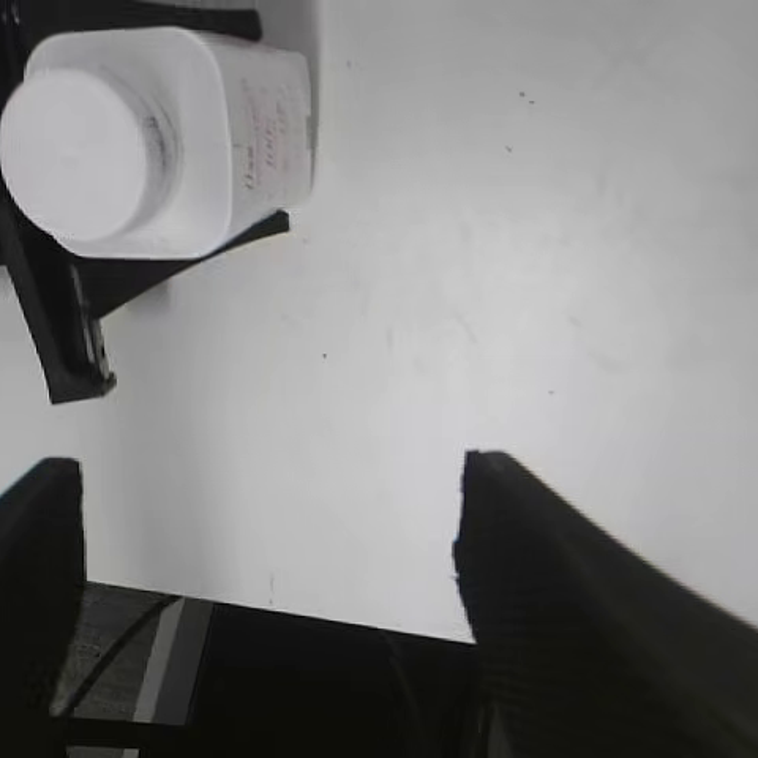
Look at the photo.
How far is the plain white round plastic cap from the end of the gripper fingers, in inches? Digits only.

4.0

